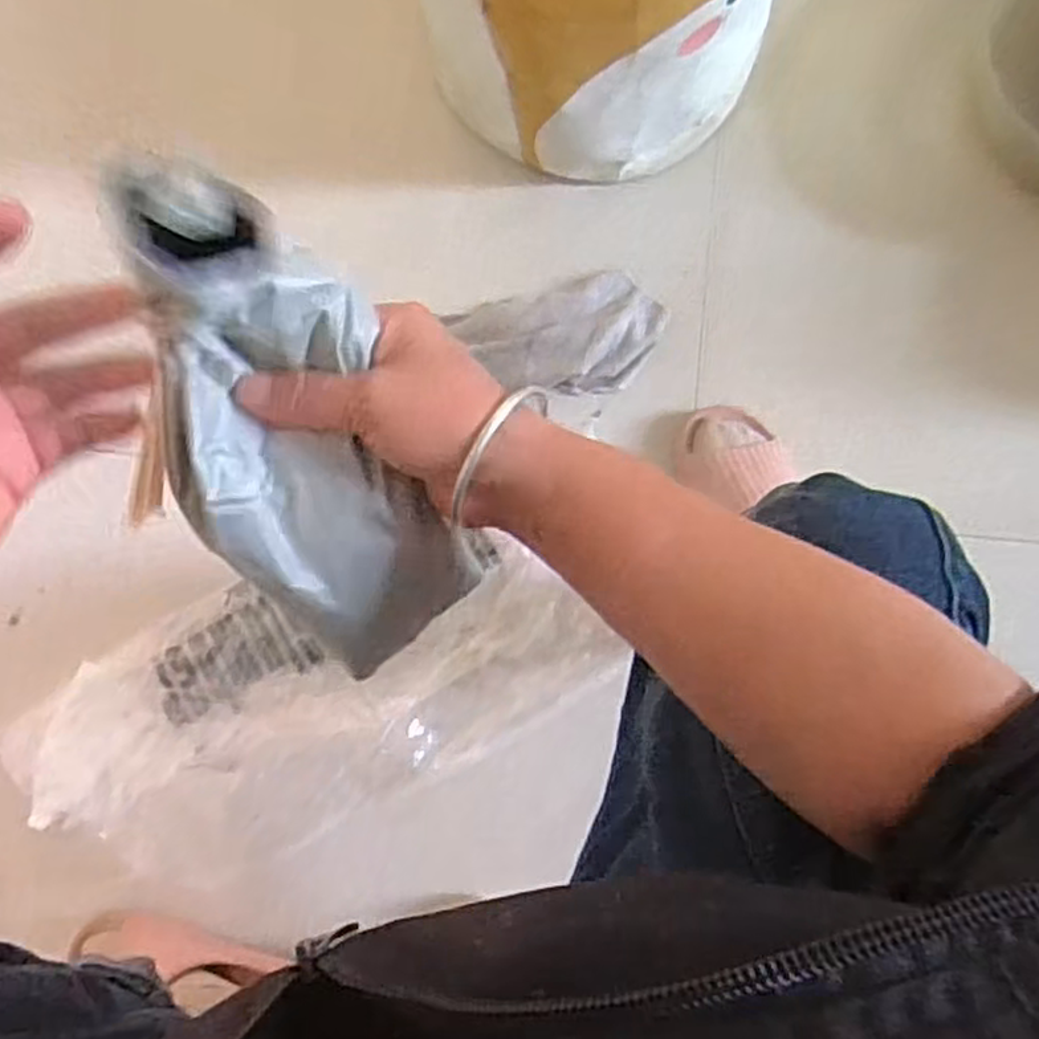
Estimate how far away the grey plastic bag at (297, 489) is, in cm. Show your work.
Edge pixels: (126, 160), (370, 676)
Real size ≈ 21.4 cm
Size in the image = √((370 - 126)² + (676 - 160)²) = 571 px
Focal length ≈ 910 px
Distance from the camera = focal length · real size / size in the image = 910 · 21.4 / 571 = 34.1 cm
